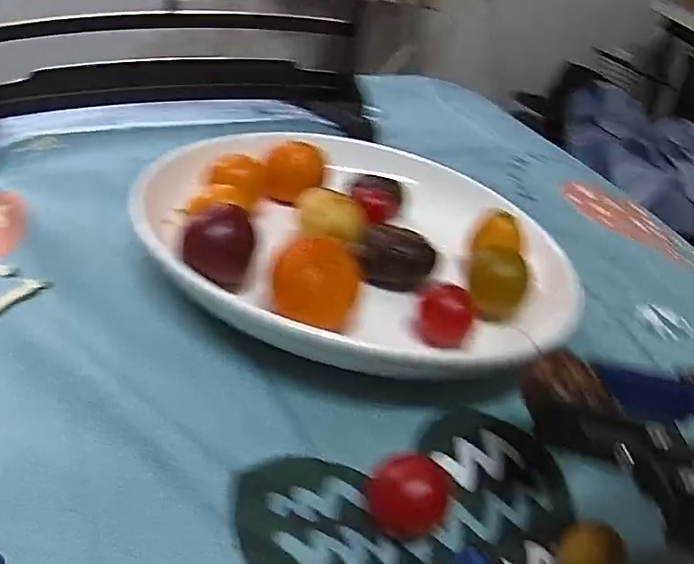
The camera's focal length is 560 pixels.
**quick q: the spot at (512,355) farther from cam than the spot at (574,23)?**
no

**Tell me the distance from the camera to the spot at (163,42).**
99.8 cm

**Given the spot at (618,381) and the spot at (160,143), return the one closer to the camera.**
the spot at (618,381)

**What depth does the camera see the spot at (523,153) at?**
57.5 cm

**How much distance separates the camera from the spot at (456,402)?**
25.0 cm

